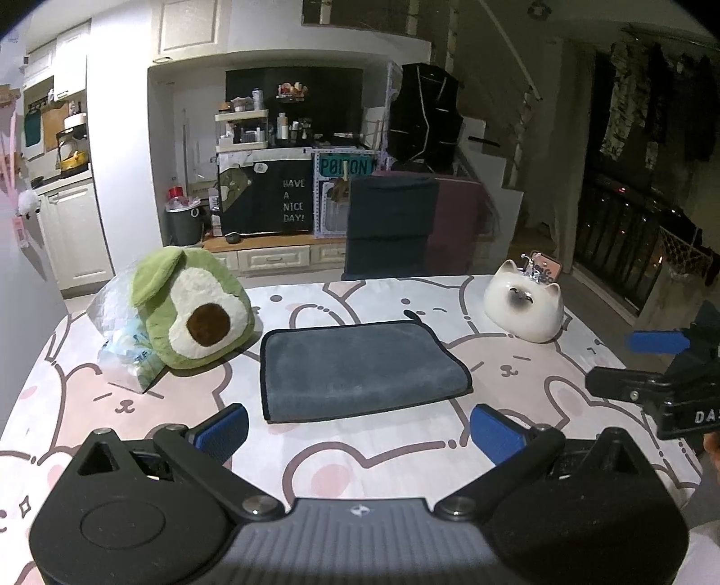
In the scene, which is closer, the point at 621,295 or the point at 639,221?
the point at 639,221

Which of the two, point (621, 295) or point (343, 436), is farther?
point (621, 295)

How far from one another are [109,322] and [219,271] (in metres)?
0.195

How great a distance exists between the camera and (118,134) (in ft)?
4.488

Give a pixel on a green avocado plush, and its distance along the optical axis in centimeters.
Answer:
[194,311], 45.4 centimeters

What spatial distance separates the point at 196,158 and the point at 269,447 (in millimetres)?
2374

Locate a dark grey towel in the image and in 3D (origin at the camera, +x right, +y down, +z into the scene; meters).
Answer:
[360, 367], at (0.003, 0.059, 0.505)

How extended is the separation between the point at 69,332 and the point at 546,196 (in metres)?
3.558

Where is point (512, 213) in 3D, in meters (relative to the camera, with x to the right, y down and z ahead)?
(1.214, -0.908, 2.344)

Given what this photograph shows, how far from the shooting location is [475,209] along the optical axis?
2.022m

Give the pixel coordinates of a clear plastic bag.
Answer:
(122, 333)

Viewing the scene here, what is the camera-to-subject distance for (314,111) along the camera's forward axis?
77.85 inches

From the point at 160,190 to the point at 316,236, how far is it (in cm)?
111.4

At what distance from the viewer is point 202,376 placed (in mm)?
477

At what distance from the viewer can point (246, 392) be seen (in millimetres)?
464

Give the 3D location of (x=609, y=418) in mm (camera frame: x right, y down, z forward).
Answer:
(433, 155, 445)

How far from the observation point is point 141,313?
0.429 metres

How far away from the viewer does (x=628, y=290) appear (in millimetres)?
2158

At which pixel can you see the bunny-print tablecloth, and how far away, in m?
(369, 455), 0.398 m

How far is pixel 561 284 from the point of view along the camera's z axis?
2466mm

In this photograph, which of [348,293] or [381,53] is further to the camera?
[381,53]

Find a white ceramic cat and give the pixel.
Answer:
[524,306]
